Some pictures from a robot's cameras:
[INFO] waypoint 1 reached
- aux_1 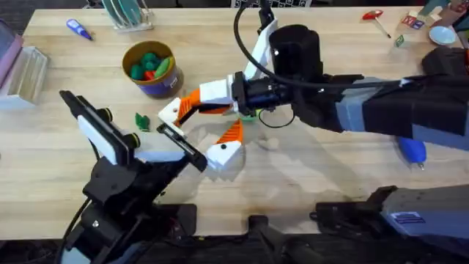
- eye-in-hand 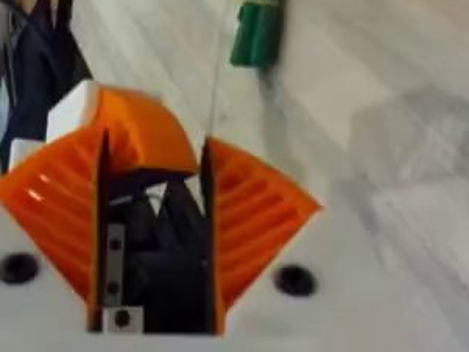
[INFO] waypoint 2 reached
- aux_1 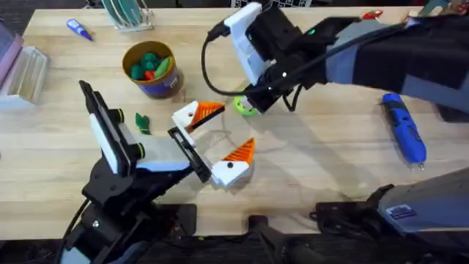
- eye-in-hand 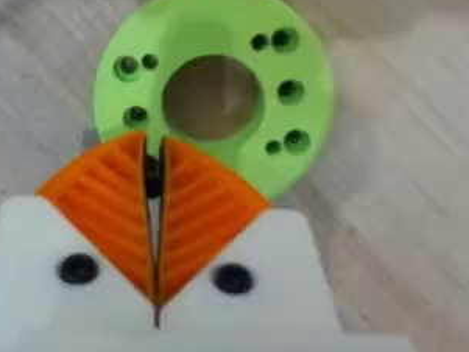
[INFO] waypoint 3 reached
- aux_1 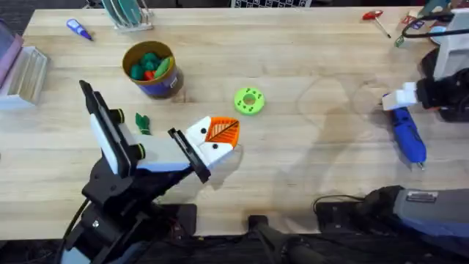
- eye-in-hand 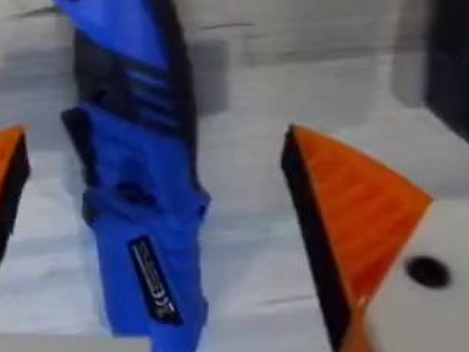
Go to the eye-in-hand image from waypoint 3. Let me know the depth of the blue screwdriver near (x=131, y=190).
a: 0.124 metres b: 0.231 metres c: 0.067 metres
b
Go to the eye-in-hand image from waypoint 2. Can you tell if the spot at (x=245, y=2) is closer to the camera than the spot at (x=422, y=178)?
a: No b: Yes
b
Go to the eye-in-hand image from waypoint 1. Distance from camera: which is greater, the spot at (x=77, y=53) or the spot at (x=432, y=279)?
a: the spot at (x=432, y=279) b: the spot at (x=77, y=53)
b
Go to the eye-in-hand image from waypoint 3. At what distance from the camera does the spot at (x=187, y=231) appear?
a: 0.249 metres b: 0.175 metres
a
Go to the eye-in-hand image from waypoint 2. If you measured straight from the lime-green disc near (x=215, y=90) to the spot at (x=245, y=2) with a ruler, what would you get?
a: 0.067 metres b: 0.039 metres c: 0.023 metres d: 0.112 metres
b
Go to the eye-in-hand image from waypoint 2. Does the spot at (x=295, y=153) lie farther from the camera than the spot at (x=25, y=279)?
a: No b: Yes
b
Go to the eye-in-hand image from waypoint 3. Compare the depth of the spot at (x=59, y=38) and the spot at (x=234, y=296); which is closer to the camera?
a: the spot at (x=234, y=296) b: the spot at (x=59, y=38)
b
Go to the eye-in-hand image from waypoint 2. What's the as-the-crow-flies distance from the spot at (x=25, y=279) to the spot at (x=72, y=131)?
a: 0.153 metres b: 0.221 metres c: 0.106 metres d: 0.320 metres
c
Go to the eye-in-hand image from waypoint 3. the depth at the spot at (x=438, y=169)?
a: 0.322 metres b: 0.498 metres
a
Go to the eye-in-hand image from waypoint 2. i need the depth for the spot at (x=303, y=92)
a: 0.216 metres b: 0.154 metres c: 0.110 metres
a
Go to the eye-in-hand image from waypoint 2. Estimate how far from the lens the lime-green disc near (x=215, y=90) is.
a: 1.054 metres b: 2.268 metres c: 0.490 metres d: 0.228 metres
d
